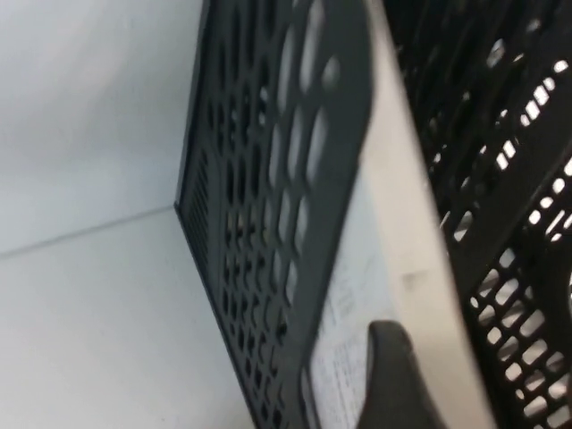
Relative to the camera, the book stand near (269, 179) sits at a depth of 191 mm.
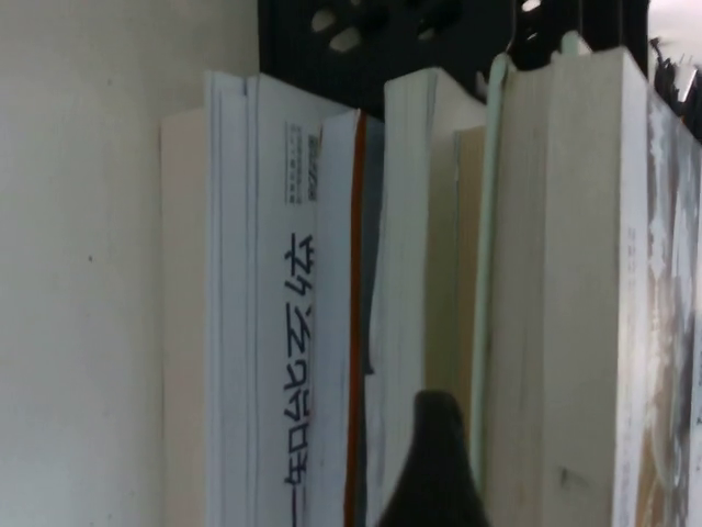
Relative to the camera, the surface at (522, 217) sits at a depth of 185 mm.
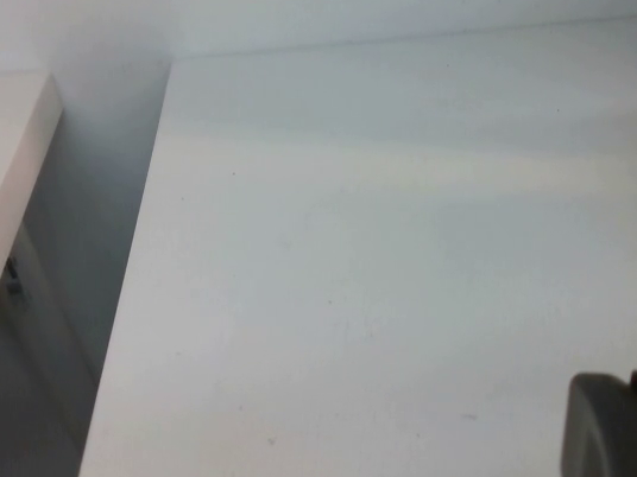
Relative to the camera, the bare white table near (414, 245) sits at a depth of 386 mm.
